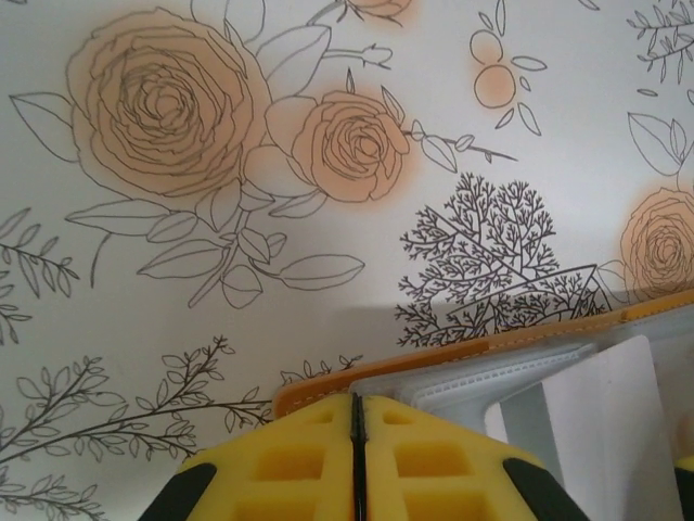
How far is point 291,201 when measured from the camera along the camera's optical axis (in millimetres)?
98

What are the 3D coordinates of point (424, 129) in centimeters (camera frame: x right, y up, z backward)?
(1.9, 3.3, -10.6)

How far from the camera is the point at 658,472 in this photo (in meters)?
0.12

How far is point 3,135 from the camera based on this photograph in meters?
0.08

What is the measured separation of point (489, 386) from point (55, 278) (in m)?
0.10

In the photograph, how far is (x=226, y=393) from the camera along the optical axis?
9.7 cm

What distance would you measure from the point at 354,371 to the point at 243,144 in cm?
6.0

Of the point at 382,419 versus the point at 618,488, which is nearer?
the point at 382,419

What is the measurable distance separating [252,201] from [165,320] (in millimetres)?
33

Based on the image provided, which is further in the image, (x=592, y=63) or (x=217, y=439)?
(x=592, y=63)

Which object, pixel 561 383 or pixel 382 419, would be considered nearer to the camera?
pixel 382 419

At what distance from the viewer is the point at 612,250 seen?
12.5 cm

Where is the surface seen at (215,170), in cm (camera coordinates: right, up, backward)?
(-3.0, 2.0, -9.3)

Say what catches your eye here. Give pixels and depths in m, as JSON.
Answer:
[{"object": "card holder", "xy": [466, 347], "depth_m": 0.113}]

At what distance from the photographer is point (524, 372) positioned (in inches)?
3.94

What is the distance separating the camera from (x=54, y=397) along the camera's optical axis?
87mm

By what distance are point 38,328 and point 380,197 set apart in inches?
3.12

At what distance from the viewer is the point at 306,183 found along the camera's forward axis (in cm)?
9.9
